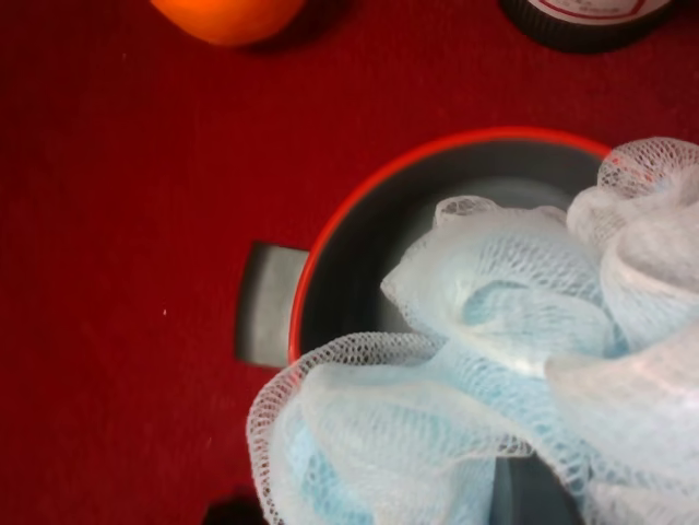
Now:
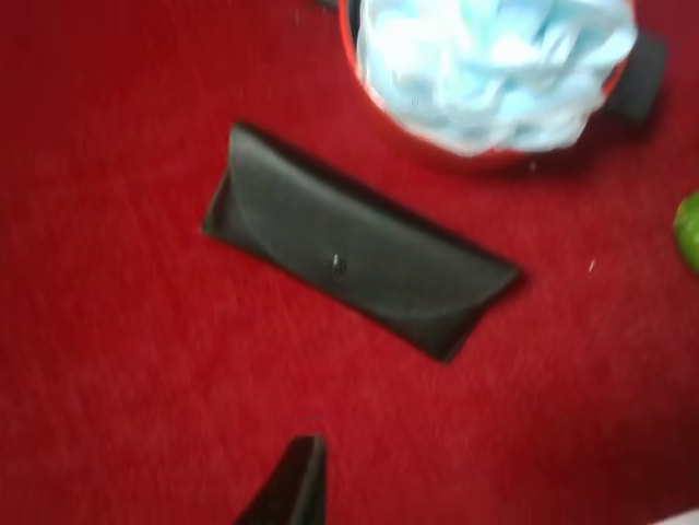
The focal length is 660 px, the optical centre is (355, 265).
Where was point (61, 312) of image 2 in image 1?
out of view
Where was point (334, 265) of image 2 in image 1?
out of view
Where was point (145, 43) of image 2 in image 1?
[82, 393]
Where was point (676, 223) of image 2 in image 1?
out of view
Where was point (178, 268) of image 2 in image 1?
out of view
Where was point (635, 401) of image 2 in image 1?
out of view
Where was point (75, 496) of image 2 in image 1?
out of view
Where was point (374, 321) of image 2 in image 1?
out of view
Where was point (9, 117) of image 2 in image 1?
out of view
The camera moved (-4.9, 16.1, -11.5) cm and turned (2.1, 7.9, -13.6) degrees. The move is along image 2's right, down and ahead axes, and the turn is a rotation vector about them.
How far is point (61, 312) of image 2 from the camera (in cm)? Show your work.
Same point in image 1: out of view, so can't triangulate
Estimated depth ≈ 37.2 cm
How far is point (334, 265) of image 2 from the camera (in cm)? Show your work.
Same point in image 1: out of view, so can't triangulate
Estimated depth ≈ 35.3 cm
